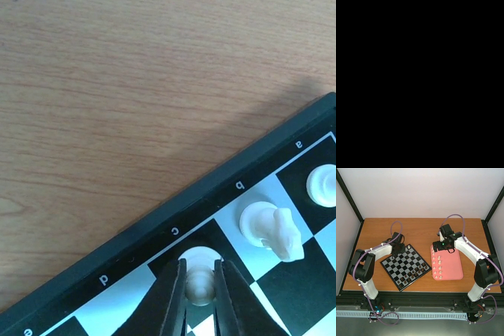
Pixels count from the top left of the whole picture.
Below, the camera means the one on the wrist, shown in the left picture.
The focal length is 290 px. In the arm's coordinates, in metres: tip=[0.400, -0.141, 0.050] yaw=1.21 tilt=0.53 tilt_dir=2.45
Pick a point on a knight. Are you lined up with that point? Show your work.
Knight: at (273, 228)
Going straight down, the gripper lands at: (201, 278)
Error right in the picture ≈ 0.024 m
Error up in the picture ≈ 0.016 m
Picture right, in the arm's axes = (cos(yaw), sin(yaw)) = (cos(1.21), sin(1.21)) = (0.353, 0.936)
Picture up, in the arm's axes = (-sin(yaw), cos(yaw)) = (-0.936, 0.353)
Move = error right × picture right + error up × picture up = 0.024 × (0.353, 0.936) + 0.016 × (-0.936, 0.353) = (-0.007, 0.028) m
Goal = tip + move = (0.400, -0.141) + (-0.007, 0.028) = (0.393, -0.113) m
Length of the move = √((-0.007)² + 0.028²) = 0.029 m
Lined up (within 0.02 m)? 0.029 ≥ 0.02, so no
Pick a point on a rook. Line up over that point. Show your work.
Rook: at (334, 184)
Going straight down, the gripper lands at: (201, 278)
Error right in the picture ≈ 0.053 m
Error up in the picture ≈ 0.032 m
Picture right, in the arm's axes = (cos(yaw), sin(yaw)) = (cos(1.21), sin(1.21)) = (0.353, 0.936)
Picture up, in the arm's axes = (-sin(yaw), cos(yaw)) = (-0.936, 0.353)
Move = error right × picture right + error up × picture up = 0.053 × (0.353, 0.936) + 0.032 × (-0.936, 0.353) = (-0.011, 0.061) m
Goal = tip + move = (0.400, -0.141) + (-0.011, 0.061) = (0.389, -0.080) m
Length of the move = √((-0.011)² + 0.061²) = 0.062 m
Lined up to begin with (within 0.02 m)? 0.062 ≥ 0.02, so no
